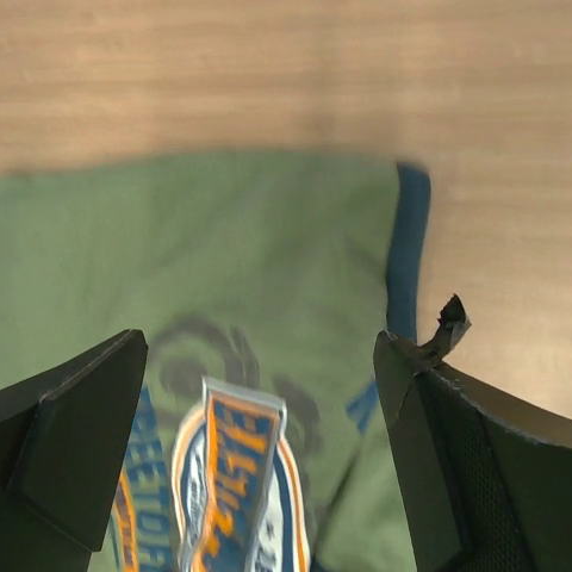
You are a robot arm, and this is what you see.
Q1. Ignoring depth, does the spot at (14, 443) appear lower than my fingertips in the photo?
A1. Yes.

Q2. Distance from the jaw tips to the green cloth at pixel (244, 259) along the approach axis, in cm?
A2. 11.2 centimeters ahead.

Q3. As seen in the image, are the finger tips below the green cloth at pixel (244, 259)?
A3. Yes.

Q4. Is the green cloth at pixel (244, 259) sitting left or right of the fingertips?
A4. Left.

